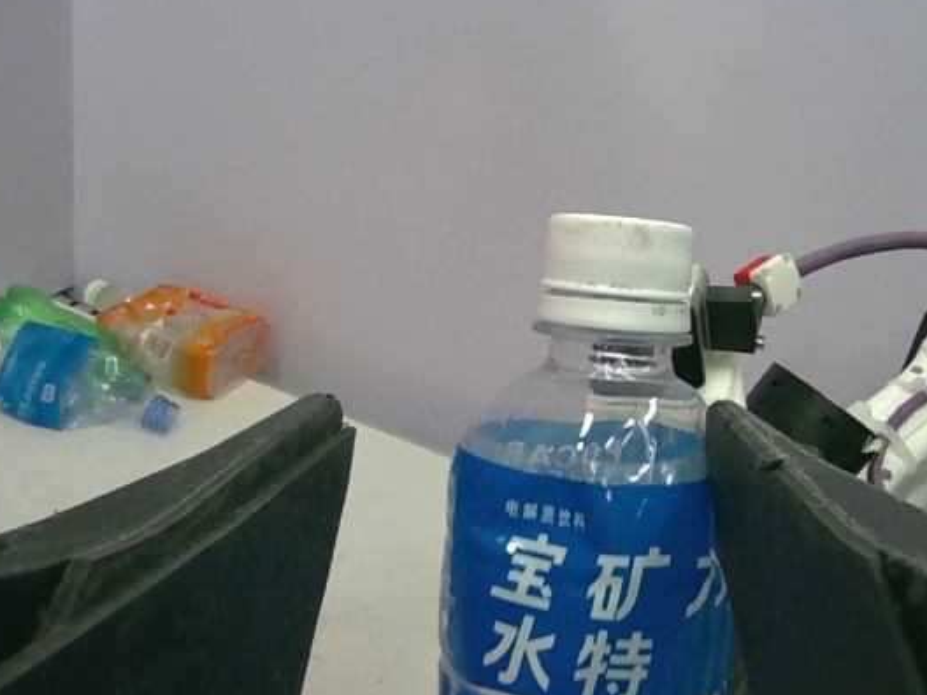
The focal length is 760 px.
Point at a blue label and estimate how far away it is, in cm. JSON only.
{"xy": [46, 355], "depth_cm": 68.6}
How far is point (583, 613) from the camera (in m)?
0.123
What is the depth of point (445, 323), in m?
0.812
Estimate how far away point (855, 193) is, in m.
0.702
